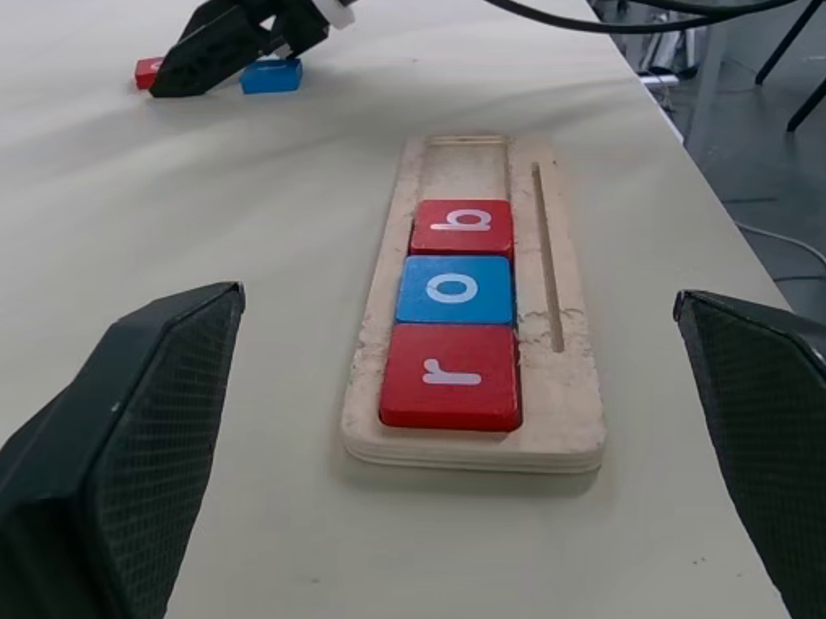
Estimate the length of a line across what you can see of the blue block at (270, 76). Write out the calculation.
True size: about 3.0 cm
Endpoints: (240, 78), (301, 74)
Size in the image = sqrt((301 - 240)^2 + (78 - 74)^2) = 61 px
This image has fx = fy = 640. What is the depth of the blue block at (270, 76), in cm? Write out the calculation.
Depth = focal length * true size / size in the image = 640 * 3.0 / 61 = 31.5 cm
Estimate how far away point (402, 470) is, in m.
0.132
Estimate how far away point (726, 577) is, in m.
0.088
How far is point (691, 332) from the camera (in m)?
0.098
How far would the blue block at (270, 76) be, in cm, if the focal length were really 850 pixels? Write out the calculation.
Depth = focal length * true size / size in the image = 850 * 3.0 / 61 = 41.8 cm
